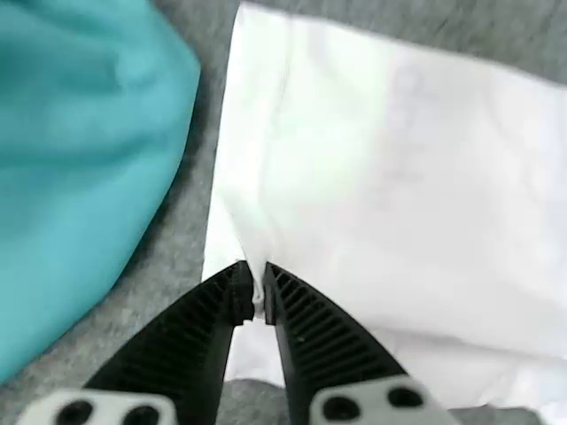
What depth would a depth sensor at the camera report for the spot at pixel (x=507, y=198)? (in mm) -> 180 mm
I want to know how far the teal shirt at (x=81, y=133) is from the spot at pixel (x=72, y=199). (in mm) -> 25 mm
Distance of the spot at pixel (x=374, y=224) from the lens? (in mm) -> 171 mm
Say which is more distant from the camera: the spot at pixel (x=313, y=314) or the teal shirt at (x=81, y=133). -> the teal shirt at (x=81, y=133)
